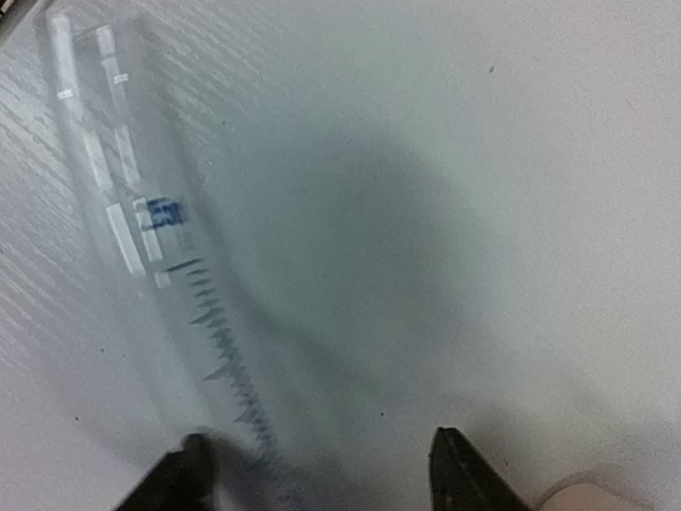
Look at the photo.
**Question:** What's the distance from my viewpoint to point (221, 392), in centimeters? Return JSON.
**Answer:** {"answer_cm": 9.3}

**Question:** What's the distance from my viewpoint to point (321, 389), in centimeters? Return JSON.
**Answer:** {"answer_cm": 9.9}

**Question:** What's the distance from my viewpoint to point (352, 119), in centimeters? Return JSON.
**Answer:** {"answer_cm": 9.3}

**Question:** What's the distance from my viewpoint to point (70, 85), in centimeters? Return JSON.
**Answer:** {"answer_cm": 7.5}

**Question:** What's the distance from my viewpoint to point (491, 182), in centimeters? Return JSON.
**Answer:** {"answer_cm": 10.5}

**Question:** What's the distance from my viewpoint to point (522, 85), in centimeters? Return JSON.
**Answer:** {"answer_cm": 10.4}

